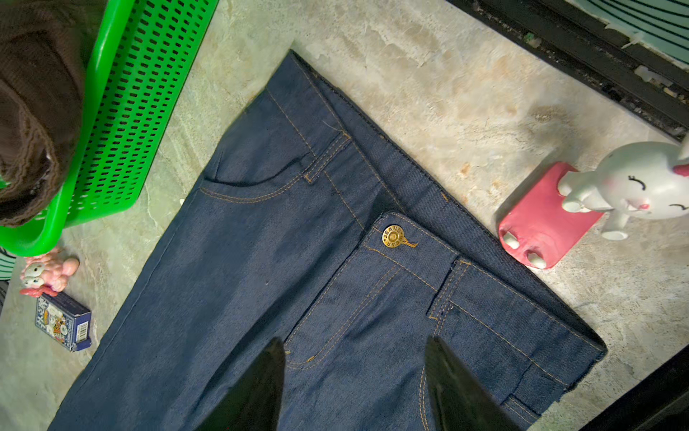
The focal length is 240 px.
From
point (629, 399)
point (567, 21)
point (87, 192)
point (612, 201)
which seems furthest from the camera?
point (87, 192)

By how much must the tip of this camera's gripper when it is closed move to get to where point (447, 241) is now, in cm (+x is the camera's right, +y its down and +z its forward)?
(8.6, -2.6, 12.6)

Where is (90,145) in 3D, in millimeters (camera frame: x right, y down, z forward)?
(-245, -58, 225)

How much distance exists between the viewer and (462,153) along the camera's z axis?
213 mm

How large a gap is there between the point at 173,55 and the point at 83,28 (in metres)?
0.079

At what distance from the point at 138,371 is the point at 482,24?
1.889ft

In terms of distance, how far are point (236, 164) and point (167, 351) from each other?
0.266 metres

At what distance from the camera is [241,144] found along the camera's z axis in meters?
0.259

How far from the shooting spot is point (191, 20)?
0.238 meters

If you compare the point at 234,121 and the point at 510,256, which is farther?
the point at 234,121

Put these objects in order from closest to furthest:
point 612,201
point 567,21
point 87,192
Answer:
point 612,201 → point 567,21 → point 87,192

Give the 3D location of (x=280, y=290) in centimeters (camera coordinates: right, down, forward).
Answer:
(-8.2, 8.2, 27.0)

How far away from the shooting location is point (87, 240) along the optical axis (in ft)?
1.182

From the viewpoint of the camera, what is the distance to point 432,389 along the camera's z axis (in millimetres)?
85

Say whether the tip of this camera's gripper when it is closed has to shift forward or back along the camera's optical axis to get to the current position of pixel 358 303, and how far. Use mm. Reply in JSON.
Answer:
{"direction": "forward", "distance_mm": 147}

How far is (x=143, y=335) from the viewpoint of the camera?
1.119 ft

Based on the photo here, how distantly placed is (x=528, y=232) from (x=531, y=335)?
8.4 centimetres

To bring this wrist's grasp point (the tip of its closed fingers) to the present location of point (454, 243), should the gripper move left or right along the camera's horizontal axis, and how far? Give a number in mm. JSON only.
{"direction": "right", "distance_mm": 92}

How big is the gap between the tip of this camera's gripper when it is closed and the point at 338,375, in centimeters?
20.1

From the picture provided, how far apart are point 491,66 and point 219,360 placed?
419 mm

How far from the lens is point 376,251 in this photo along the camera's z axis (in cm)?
22.8

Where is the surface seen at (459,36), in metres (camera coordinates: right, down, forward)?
(0.089, -0.139, 0.203)

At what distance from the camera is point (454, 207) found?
0.215 m

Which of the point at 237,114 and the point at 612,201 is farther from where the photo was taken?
the point at 237,114

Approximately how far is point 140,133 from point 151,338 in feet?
0.856

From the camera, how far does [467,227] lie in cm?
21.4

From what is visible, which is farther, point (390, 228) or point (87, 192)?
point (87, 192)
